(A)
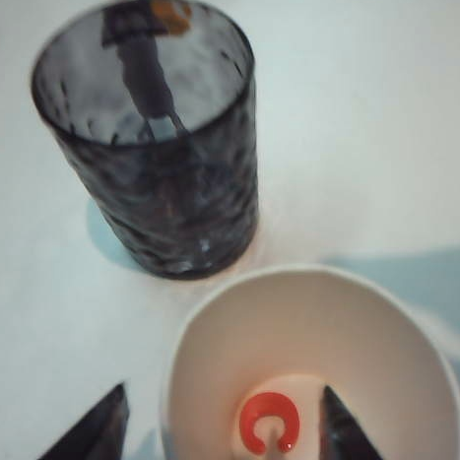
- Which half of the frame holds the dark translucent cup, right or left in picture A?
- left
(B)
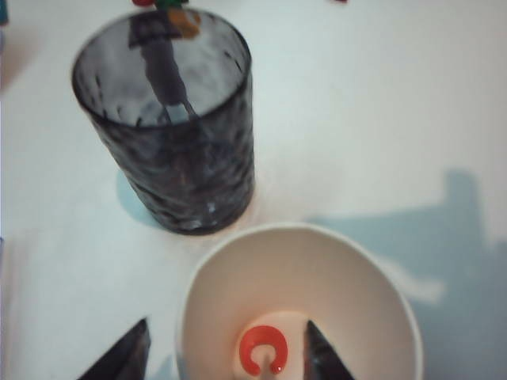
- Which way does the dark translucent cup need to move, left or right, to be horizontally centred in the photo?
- right
